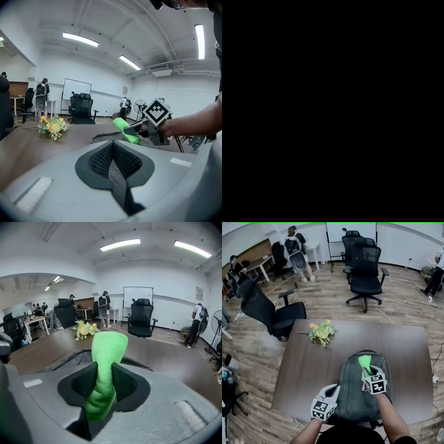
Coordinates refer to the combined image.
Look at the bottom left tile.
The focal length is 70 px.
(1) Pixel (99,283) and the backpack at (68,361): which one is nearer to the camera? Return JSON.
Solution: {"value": "backpack at (68,361)"}
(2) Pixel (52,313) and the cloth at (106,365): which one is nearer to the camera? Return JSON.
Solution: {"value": "cloth at (106,365)"}
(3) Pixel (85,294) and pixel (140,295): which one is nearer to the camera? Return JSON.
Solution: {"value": "pixel (140,295)"}
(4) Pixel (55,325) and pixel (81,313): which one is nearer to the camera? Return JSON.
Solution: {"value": "pixel (55,325)"}
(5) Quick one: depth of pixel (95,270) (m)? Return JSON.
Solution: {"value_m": 2.50}
